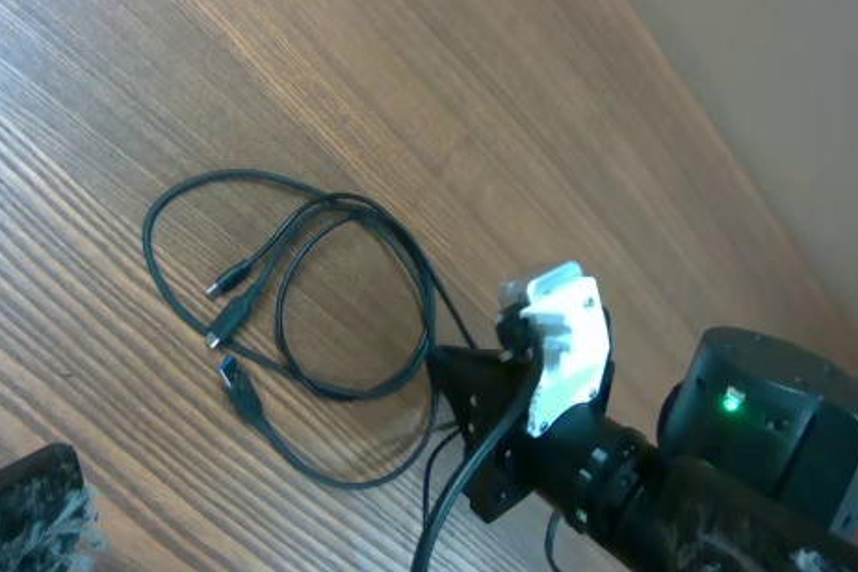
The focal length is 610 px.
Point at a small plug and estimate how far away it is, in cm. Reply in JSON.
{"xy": [240, 389], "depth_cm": 33.4}
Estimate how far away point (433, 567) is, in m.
0.39
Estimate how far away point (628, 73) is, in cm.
58.2
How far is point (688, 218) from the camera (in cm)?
60.1
